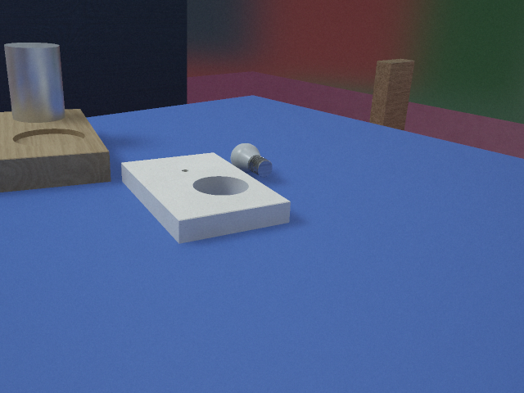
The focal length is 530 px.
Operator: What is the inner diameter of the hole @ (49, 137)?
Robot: Approximately 2.0in
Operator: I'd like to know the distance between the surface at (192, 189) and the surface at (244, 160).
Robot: Approximately 3.0in
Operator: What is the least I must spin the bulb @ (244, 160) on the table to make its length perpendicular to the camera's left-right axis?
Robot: Approximately 33°
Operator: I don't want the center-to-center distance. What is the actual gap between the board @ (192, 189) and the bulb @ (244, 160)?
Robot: Approximately 0.3in
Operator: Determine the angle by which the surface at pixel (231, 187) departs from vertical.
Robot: Approximately 0°
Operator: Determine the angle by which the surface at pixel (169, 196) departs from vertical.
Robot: Approximately 90°
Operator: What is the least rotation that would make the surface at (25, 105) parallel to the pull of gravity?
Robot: Approximately 0°
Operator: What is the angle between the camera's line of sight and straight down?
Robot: Approximately 69°
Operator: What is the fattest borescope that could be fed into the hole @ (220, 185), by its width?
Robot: Approximately 1.5in
